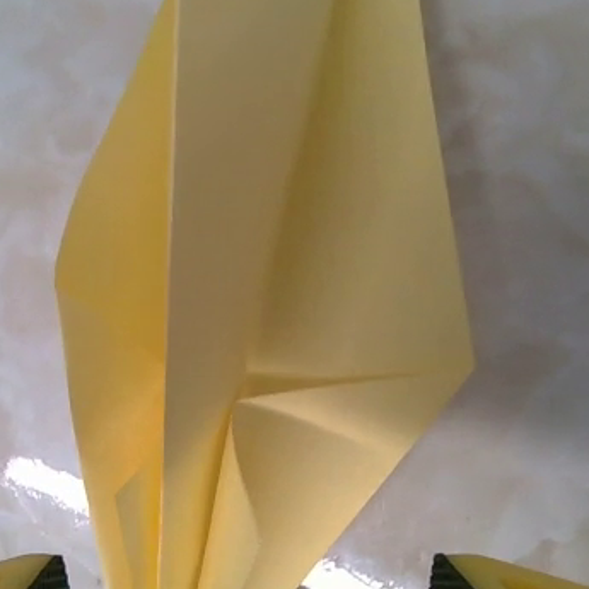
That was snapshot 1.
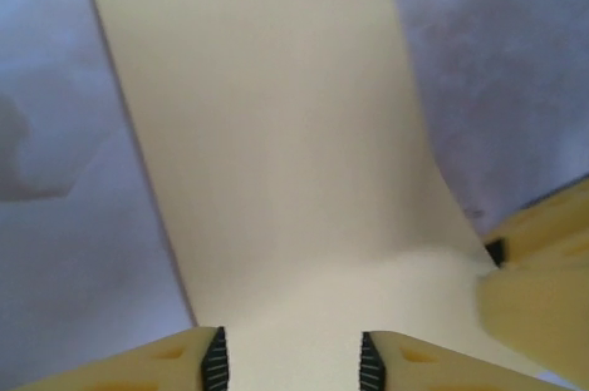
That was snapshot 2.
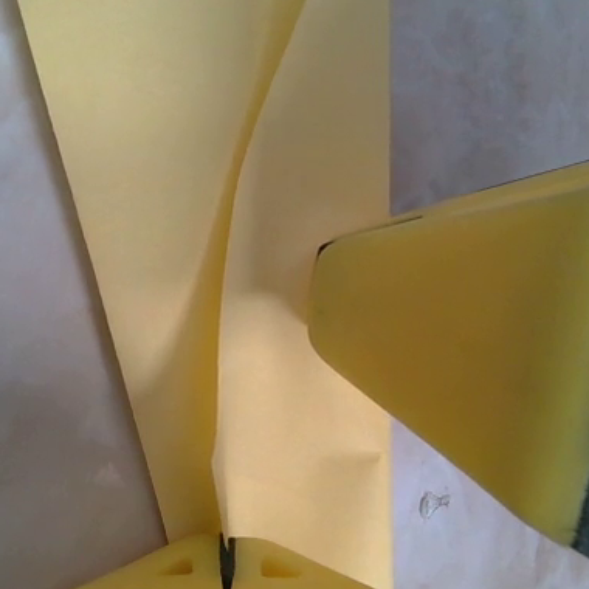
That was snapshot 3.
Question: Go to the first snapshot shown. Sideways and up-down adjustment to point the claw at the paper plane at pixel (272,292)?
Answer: right 0.6 centimetres and up 1.1 centimetres

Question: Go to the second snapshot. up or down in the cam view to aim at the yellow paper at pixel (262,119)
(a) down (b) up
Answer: (b)

